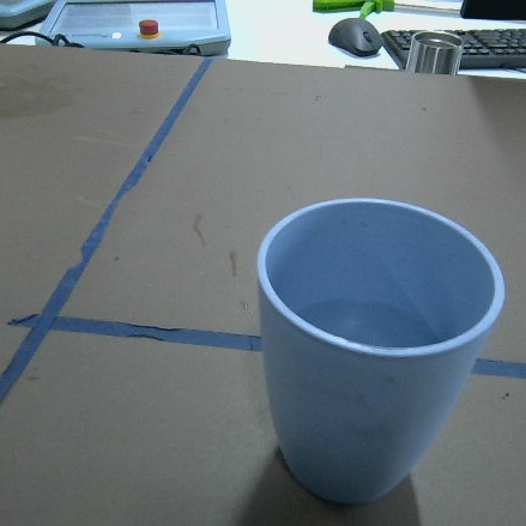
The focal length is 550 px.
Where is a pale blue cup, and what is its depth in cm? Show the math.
Pixel: (382, 296)
Endpoints: (287, 465), (416, 208)
Span in pixels = √((416 − 287)² + (465 − 208)²) = 288 px
Real span ≈ 11.4 cm
Depth = focal length × real span ÷ span in pixels = 550 × 11.4 ÷ 288 = 21.8 cm
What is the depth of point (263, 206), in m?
0.392
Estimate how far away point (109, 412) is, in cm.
25.8
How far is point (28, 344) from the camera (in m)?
0.288
